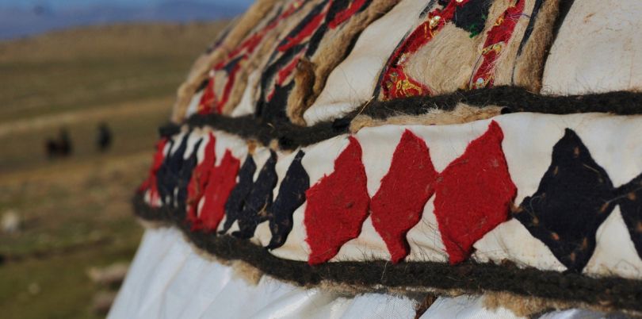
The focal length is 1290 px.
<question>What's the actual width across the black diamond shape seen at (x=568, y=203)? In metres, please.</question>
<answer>Somewhere near 0.19 m.</answer>
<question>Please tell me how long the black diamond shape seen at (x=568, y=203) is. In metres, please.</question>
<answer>It measures roughly 0.27 m.</answer>
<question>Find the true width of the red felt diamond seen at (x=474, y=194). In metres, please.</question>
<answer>The red felt diamond seen at (x=474, y=194): about 0.17 m.</answer>
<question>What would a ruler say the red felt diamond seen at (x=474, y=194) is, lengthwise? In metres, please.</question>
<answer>Roughly 0.32 m.</answer>
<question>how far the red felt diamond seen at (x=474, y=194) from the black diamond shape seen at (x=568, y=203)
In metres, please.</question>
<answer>I'd say 0.27 m.</answer>
